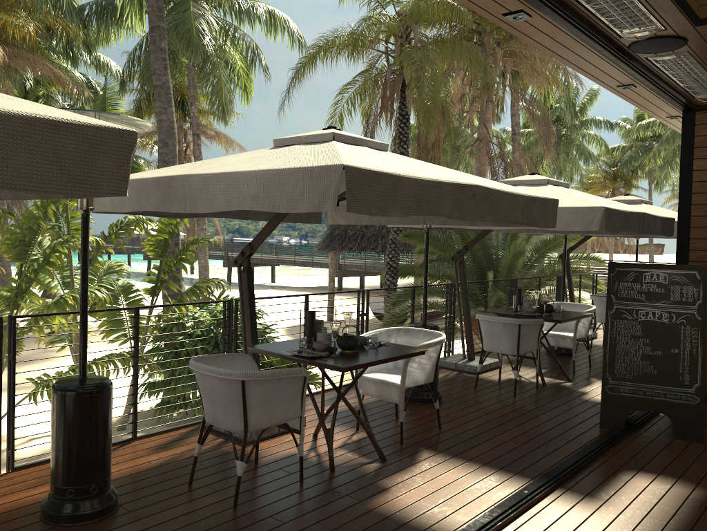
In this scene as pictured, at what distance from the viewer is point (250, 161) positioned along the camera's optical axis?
3.60 meters

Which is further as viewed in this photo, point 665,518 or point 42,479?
point 42,479

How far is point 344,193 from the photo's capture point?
168 inches

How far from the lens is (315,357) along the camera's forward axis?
13.2ft

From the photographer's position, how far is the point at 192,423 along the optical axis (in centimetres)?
488

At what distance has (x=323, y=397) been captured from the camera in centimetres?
444

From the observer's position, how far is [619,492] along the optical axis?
12.6ft

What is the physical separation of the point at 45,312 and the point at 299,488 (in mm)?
5353

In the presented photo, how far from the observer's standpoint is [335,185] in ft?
8.95

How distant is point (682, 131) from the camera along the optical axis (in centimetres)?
640

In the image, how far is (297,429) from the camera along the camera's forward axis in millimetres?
3884

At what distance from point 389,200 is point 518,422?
123 inches

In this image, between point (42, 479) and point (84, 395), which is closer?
point (84, 395)

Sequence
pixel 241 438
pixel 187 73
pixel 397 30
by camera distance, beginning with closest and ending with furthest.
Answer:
1. pixel 241 438
2. pixel 397 30
3. pixel 187 73

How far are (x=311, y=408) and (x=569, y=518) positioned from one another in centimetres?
259

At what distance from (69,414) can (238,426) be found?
2.95 ft

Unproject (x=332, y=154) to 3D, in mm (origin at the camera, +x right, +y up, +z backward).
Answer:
(-109, 513, -3166)

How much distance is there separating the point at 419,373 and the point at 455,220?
130 cm

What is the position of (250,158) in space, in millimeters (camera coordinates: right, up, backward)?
(-625, 579, -3734)

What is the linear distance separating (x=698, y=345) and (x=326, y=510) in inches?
135

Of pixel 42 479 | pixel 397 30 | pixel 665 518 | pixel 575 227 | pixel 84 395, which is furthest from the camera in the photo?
pixel 397 30

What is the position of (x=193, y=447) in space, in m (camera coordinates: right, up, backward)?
(-1.15, -1.39, -4.41)

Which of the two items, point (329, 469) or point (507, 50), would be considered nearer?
point (329, 469)
